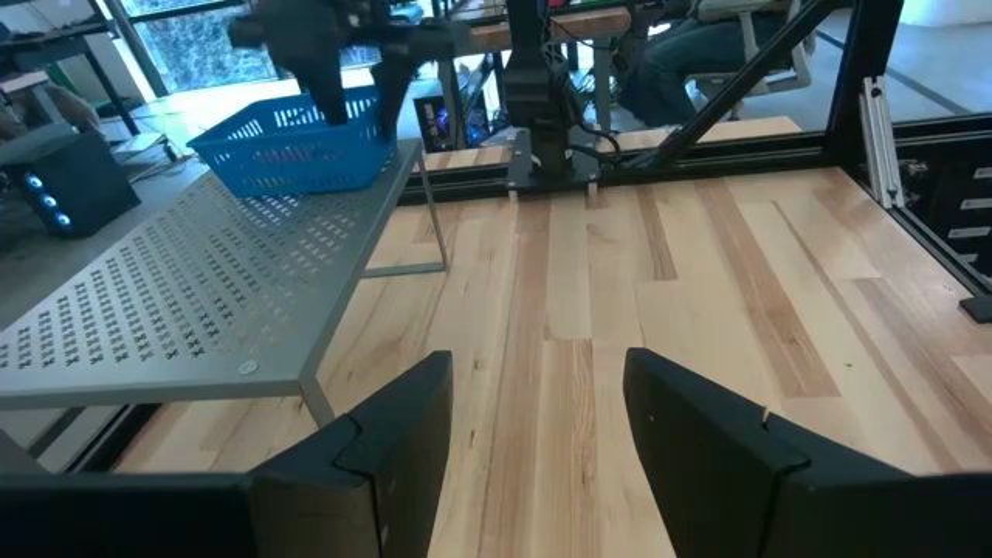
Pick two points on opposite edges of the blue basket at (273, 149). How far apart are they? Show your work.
Real size ≈ 14.9 cm
Edges: (204, 157), (379, 136)
Size in pixels = √((379 − 204)² + (157 − 136)²) = 176 px
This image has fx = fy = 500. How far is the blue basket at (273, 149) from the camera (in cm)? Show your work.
Depth = focal length × real size ÷ size in pixels = 500 × 14.9 ÷ 176 = 42.3 cm
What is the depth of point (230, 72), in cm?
454.1
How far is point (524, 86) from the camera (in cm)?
59.7
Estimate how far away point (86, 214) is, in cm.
297.4
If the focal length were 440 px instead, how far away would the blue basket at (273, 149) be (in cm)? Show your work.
Depth = focal length × real size ÷ size in pixels = 440 × 14.9 ÷ 176 = 37.2 cm
